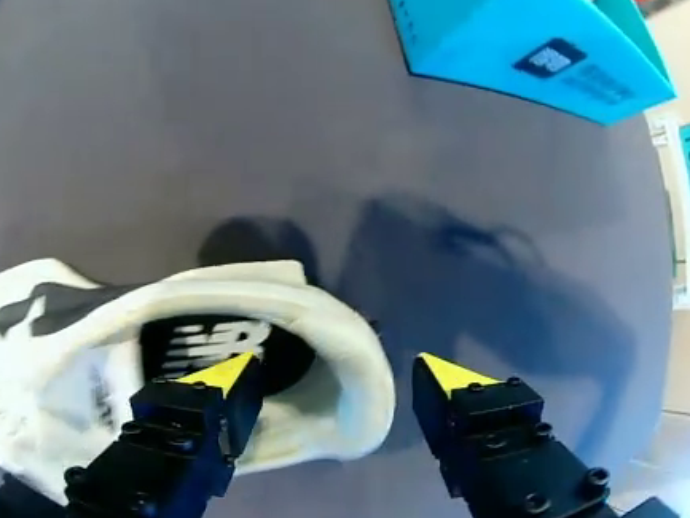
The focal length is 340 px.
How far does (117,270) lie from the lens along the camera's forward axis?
164mm

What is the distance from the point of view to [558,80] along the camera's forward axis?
238 millimetres

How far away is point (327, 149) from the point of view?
0.690ft

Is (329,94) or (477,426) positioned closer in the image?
(477,426)

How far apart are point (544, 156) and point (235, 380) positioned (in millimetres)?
338

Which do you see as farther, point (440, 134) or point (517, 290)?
point (517, 290)

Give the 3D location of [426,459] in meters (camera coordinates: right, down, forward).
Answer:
(0.065, 0.162, 0.229)

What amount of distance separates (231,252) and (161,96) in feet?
0.369

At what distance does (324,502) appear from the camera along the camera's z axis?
7.88 inches

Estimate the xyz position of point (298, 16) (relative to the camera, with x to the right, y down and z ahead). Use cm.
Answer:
(-3.5, -18.4, 20.6)

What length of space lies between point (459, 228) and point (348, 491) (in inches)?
8.53

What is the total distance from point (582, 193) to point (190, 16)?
425 mm

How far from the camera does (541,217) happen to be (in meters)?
0.281

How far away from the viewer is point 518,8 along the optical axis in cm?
14.5

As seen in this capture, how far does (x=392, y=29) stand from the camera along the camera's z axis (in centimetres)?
23.4

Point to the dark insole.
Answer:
(207, 349)

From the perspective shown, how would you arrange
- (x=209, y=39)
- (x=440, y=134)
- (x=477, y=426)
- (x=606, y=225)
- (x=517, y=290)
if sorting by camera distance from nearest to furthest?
(x=477, y=426), (x=209, y=39), (x=440, y=134), (x=517, y=290), (x=606, y=225)

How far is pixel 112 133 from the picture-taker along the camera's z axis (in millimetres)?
162
